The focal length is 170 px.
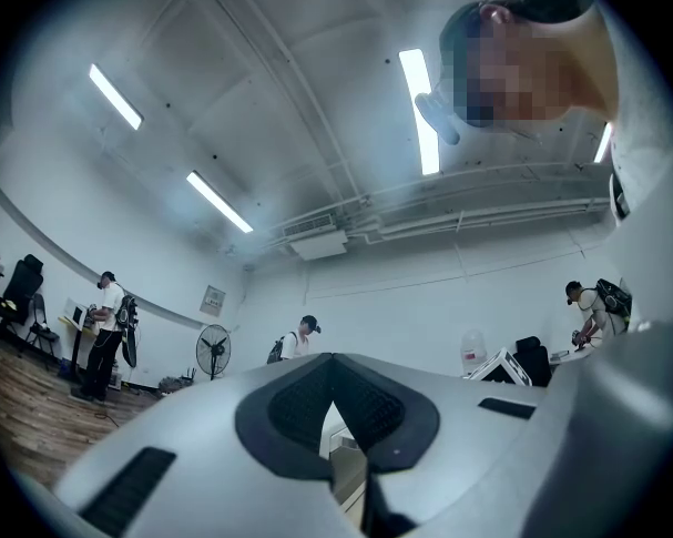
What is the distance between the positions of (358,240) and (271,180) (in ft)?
6.01

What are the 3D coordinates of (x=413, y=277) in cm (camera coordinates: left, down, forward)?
(-117.0, 13.5, 242.0)

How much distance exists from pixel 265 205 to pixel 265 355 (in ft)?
8.99

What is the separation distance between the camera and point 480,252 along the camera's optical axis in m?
2.13

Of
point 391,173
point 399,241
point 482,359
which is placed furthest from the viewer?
point 399,241

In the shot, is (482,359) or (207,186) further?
(207,186)

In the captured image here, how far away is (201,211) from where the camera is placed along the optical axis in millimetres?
2517

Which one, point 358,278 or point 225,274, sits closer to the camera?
point 358,278

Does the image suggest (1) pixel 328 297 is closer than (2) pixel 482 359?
No

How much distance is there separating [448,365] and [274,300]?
10.437 feet

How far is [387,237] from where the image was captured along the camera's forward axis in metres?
2.39

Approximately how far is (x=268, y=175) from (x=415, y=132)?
7.147 feet

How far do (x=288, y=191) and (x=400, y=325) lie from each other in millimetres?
2687

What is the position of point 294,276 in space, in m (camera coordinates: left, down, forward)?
(0.873, 0.161, 3.394)

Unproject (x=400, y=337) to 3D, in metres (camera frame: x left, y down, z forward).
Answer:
(-0.874, 0.936, 2.091)

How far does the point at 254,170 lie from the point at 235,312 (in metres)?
3.05

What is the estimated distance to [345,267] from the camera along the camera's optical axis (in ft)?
9.85

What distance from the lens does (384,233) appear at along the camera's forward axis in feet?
7.59

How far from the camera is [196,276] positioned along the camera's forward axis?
2742 millimetres

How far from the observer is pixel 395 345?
2.08 metres

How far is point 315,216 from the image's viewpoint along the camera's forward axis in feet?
8.91

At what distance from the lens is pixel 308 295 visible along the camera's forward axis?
9.928 ft

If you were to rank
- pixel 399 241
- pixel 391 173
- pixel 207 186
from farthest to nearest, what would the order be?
1. pixel 399 241
2. pixel 391 173
3. pixel 207 186
